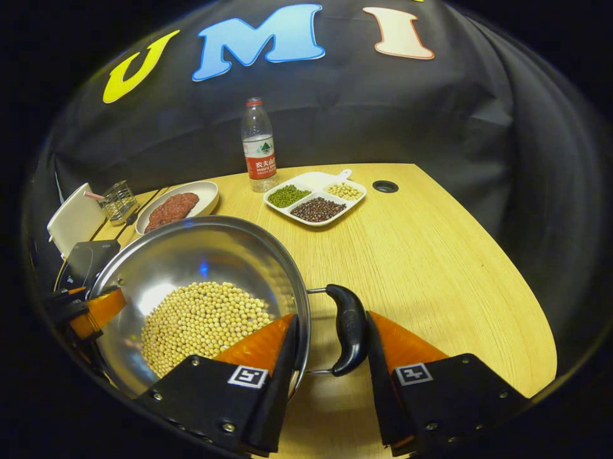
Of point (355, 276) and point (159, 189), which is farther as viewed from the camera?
point (159, 189)

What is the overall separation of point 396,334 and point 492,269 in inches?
9.14

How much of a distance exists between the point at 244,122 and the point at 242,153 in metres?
0.168

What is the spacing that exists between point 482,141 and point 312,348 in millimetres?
674

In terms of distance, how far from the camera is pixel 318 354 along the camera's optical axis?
0.525 ft

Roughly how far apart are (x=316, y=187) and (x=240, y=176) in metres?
0.244

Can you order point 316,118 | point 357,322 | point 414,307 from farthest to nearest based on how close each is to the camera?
point 316,118 > point 414,307 > point 357,322

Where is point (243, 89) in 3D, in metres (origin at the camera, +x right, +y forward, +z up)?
(-0.167, 0.375, 0.390)

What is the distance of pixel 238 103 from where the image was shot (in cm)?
40.1

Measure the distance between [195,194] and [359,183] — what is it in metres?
0.372

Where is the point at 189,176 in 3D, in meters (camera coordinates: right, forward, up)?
(-0.354, 0.524, 0.181)

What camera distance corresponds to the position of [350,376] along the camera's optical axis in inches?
5.28

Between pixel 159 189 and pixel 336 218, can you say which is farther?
pixel 159 189

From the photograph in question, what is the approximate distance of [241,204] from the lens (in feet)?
1.301

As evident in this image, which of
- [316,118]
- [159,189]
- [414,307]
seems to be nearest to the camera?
[414,307]

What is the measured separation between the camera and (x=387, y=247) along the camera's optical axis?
260 mm

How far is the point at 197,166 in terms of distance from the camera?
0.508 metres

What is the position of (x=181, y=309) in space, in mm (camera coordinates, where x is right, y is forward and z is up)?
(-147, 188, -102)

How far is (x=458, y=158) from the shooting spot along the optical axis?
437 millimetres

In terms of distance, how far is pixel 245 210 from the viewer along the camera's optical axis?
374 mm

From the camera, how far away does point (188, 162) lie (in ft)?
1.626

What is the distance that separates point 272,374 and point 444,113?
2.117ft
